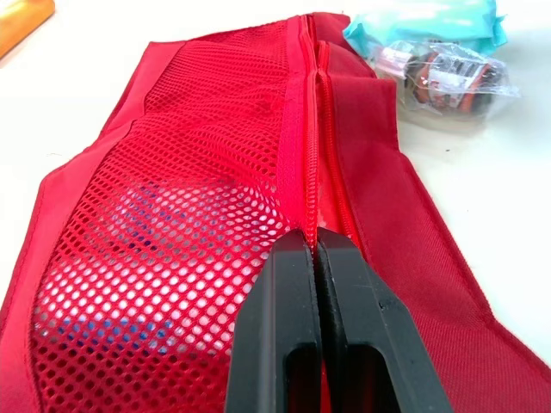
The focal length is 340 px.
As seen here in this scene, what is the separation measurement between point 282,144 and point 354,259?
0.070 metres

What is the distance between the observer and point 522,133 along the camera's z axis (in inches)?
6.85

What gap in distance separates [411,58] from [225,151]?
0.443ft

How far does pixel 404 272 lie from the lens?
127mm

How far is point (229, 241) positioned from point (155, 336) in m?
0.037

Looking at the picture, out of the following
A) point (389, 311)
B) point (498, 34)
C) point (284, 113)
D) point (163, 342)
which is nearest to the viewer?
point (389, 311)

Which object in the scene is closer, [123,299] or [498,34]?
[123,299]

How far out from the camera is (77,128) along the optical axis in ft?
0.841

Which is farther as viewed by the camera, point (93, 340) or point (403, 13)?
point (403, 13)

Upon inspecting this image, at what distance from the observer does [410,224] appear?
0.142m

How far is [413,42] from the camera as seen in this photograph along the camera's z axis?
0.210m

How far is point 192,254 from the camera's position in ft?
0.381

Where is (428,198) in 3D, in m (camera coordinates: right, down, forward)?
(0.068, -0.004, 0.151)

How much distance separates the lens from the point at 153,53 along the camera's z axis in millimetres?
254

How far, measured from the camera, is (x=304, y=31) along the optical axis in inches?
8.74

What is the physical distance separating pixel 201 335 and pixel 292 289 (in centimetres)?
4.9

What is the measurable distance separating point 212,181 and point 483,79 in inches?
6.05

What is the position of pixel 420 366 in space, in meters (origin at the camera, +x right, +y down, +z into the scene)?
(0.024, 0.026, 0.055)

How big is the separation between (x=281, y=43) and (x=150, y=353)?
20.3cm

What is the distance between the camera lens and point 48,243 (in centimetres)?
14.4

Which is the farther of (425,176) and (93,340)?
(425,176)

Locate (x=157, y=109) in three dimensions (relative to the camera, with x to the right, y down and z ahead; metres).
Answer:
(-0.071, -0.059, 0.203)

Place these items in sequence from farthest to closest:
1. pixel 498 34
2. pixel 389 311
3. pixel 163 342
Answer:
pixel 498 34, pixel 163 342, pixel 389 311
